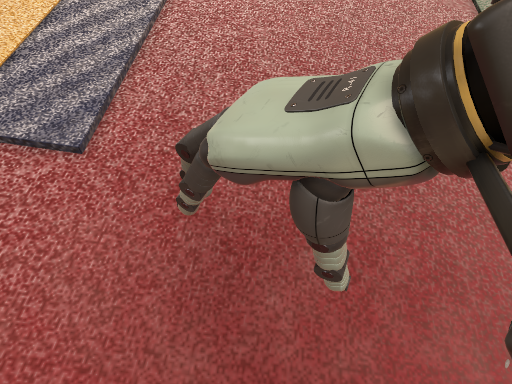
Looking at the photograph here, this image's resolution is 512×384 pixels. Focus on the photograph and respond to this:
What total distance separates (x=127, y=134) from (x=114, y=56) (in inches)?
6.82

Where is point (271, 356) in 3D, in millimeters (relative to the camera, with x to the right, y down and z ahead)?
(16, 165, 350)

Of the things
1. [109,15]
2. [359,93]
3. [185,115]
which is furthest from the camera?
[109,15]

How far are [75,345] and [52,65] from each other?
0.443 metres

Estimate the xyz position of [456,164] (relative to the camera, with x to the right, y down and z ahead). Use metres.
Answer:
(0.079, -0.011, 0.137)

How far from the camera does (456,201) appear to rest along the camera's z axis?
18.95 inches

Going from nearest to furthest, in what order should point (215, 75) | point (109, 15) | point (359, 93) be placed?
point (359, 93), point (215, 75), point (109, 15)

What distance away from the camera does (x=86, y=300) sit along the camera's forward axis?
0.367 m

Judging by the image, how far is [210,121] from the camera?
23.3 centimetres

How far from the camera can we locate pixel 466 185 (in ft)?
1.639

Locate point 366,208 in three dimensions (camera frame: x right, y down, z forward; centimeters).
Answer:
(14.7, 2.2, 46.3)

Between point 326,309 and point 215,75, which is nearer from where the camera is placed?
point 326,309

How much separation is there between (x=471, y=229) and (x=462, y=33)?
401 mm

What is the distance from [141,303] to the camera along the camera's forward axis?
1.214ft

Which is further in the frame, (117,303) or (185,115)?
(185,115)

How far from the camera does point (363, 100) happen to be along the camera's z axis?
15.4 centimetres

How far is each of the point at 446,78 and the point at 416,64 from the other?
0.014 metres

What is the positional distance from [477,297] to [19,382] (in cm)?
48.4

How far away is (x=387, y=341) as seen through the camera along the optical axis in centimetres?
36.7

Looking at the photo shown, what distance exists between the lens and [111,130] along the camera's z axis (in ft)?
1.669

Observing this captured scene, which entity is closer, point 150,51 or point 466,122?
point 466,122

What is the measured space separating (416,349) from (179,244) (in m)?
0.282

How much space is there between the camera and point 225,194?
18.06 inches
